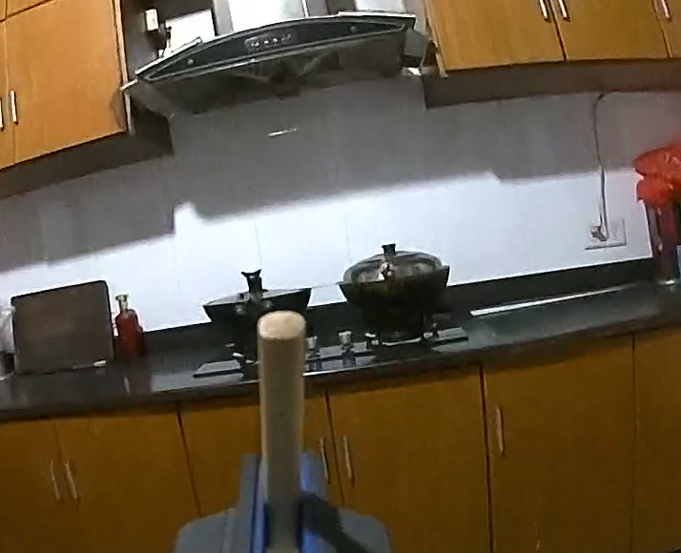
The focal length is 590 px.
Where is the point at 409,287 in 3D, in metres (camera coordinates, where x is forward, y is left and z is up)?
(1.569, -0.186, -0.028)

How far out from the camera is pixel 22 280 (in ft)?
6.628

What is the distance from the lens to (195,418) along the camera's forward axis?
1.414m

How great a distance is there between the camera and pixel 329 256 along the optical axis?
1.964 meters

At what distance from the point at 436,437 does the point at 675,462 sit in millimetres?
704

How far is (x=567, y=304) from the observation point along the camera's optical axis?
173.6 cm

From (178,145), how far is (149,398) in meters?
0.966

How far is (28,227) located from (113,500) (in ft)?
3.805

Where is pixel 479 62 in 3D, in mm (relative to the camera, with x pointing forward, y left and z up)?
(1563, -402, 611)

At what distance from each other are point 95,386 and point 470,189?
1.355 meters

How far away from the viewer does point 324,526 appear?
0.306 ft

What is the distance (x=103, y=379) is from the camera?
1672 millimetres

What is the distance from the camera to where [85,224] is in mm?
2006

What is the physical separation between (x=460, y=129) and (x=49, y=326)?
1622 mm

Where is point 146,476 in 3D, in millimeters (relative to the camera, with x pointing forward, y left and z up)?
(1426, 510, -527)

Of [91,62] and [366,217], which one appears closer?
[91,62]

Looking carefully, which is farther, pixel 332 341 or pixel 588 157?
pixel 588 157

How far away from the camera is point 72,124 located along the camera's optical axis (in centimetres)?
161.4

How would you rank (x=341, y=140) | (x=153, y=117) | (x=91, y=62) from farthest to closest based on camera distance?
(x=341, y=140), (x=153, y=117), (x=91, y=62)

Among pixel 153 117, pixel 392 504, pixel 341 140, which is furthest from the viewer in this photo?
pixel 341 140

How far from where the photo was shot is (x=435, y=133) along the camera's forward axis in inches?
76.53

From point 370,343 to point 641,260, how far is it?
3.530 feet
